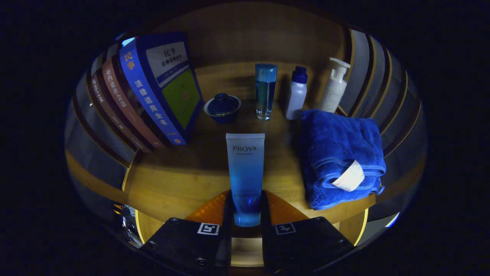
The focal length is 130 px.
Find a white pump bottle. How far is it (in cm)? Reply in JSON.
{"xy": [334, 90], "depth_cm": 17.6}
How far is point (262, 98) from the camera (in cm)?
20.4
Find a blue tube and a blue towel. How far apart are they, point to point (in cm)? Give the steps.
Blue tube: pixel (247, 181), depth ≈ 10.5 cm
Blue towel: pixel (341, 139), depth ≈ 12.8 cm
Gap across the image ≈ 12.8 cm
Depth gap = 12.8 - 10.5 = 2.3 cm
Distance = sqrt(gap across the image^2 + depth gap^2) = sqrt(12.8^2 + 2.3^2) = 13.0 cm
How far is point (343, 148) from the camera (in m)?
0.12
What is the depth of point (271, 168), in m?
0.19
